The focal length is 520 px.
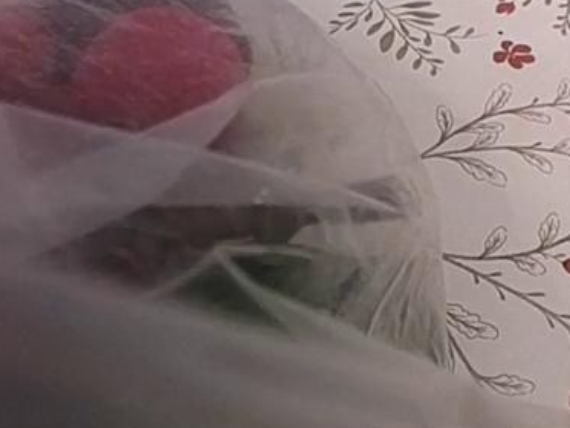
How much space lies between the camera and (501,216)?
0.148m

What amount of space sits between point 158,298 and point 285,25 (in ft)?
0.429

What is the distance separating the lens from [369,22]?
8.25 inches

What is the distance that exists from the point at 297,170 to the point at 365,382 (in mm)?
61

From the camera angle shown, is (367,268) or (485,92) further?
(485,92)

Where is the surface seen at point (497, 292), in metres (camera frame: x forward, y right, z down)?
(0.136, 0.059, 0.021)

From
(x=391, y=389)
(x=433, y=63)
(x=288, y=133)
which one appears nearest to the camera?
(x=391, y=389)

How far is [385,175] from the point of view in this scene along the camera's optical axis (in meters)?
0.157

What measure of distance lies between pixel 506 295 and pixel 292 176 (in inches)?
2.70

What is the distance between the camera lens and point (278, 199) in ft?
0.462

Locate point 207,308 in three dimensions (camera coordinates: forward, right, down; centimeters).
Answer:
(13.0, -2.0, 2.4)

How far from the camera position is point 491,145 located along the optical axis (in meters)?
0.162

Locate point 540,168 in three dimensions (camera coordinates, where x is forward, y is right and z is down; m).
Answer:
(0.154, 0.082, -0.015)

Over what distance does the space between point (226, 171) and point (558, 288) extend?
0.323 feet

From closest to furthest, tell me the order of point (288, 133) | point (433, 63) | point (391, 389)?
point (391, 389) < point (288, 133) < point (433, 63)

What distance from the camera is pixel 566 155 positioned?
15.4cm

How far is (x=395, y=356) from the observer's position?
0.418 ft

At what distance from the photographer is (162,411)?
11.6 centimetres

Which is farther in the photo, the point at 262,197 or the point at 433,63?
the point at 433,63

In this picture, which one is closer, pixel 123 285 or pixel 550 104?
pixel 123 285

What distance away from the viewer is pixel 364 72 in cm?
19.2

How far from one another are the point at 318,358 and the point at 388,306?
0.078 feet

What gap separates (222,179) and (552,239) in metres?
0.097
